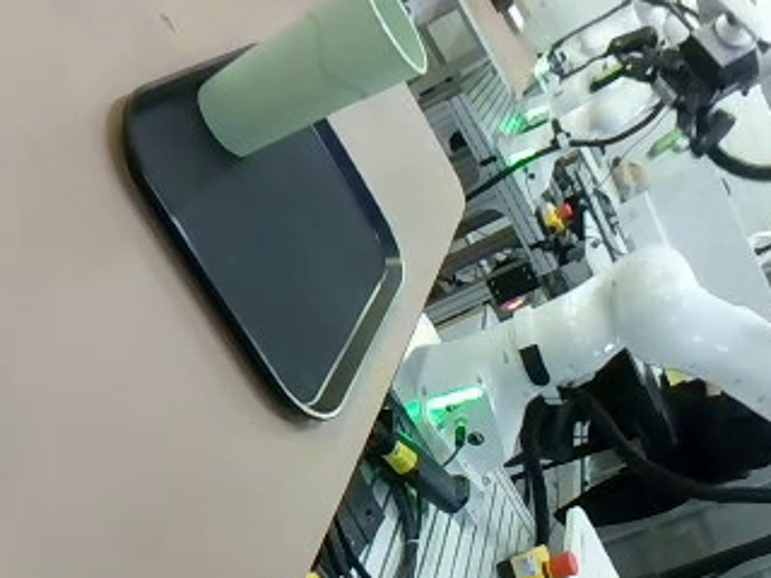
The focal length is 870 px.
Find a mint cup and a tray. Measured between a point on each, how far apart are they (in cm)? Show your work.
Mint cup: at (352, 49), depth ≈ 55.6 cm
Tray: at (278, 229), depth ≈ 66.9 cm
Offset across the image ≈ 12.0 cm
Depth offset = 66.9 - 55.6 = 11.3 cm
Straight-line distance = sqrt(offset across the image^2 + depth offset^2) = sqrt(12.0^2 + 11.3^2) = 16.5 cm
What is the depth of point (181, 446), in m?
0.471
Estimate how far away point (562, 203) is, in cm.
262.9
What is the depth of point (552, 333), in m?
1.097
